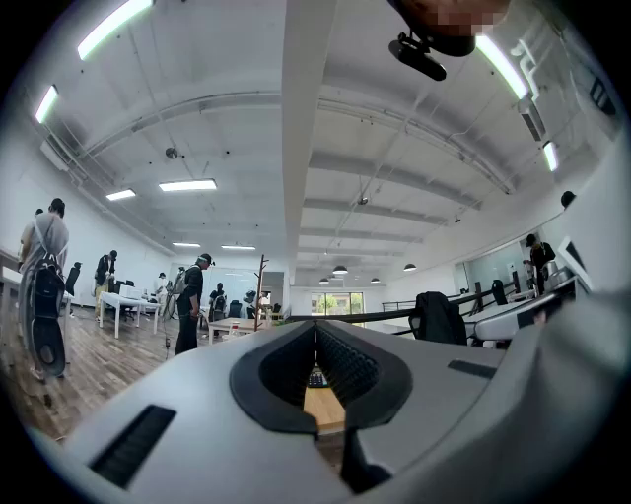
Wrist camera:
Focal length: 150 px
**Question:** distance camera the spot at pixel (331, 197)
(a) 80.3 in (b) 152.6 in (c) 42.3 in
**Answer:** b

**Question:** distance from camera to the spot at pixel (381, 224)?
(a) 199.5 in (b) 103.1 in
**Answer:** a

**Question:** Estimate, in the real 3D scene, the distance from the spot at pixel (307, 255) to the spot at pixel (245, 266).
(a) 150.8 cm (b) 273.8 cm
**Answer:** b

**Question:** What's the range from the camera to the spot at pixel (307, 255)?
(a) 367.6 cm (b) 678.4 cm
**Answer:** b

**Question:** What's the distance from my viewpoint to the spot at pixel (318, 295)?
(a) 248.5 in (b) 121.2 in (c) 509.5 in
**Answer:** a

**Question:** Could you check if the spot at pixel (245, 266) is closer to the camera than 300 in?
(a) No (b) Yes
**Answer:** b

